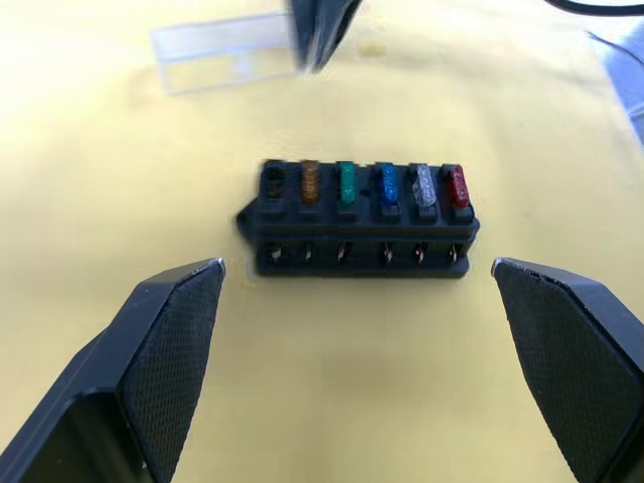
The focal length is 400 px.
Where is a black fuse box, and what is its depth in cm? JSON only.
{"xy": [343, 218], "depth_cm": 15.8}
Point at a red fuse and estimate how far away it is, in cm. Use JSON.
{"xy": [459, 195], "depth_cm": 16.1}
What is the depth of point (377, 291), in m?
0.174
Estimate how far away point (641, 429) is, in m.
0.057
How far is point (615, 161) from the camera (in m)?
0.228
